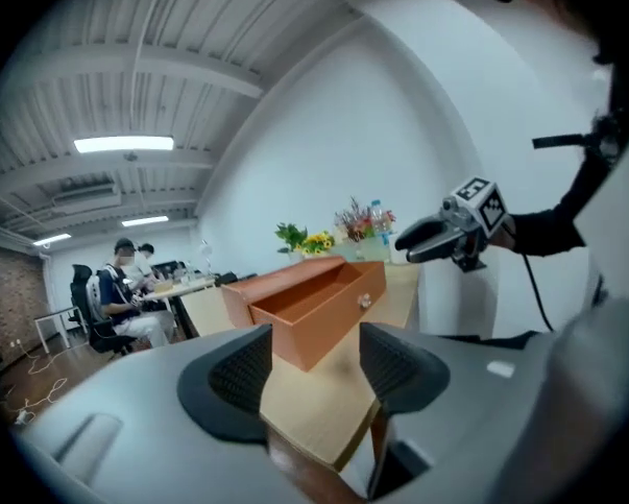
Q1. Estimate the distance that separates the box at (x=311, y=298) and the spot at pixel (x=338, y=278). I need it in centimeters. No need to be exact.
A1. I'd say 9 cm.

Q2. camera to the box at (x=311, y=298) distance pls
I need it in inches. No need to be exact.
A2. I'd estimate 13 in.

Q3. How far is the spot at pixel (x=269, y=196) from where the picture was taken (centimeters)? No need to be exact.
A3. The spot at pixel (x=269, y=196) sits about 172 cm away.

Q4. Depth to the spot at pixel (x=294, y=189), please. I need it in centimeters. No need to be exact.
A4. I'd estimate 146 cm.

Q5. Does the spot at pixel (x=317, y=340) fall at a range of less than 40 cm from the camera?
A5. yes

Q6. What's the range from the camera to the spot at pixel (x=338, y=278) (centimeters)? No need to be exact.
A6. I'd estimate 38 cm.

